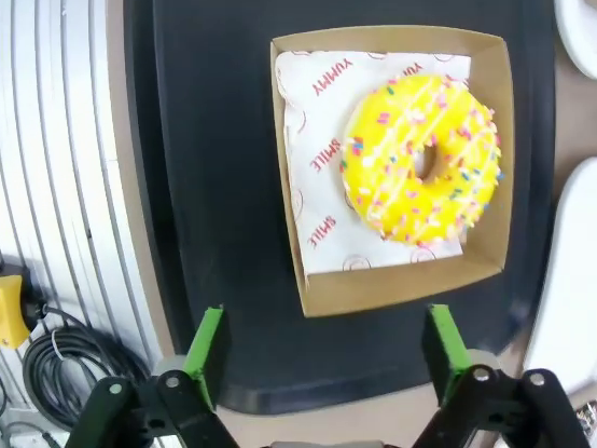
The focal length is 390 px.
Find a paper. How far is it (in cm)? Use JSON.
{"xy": [322, 85], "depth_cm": 20.6}
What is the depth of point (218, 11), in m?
0.189
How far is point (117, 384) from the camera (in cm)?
8.5
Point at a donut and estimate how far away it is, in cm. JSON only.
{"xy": [415, 113], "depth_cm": 18.4}
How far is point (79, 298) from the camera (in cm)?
35.2
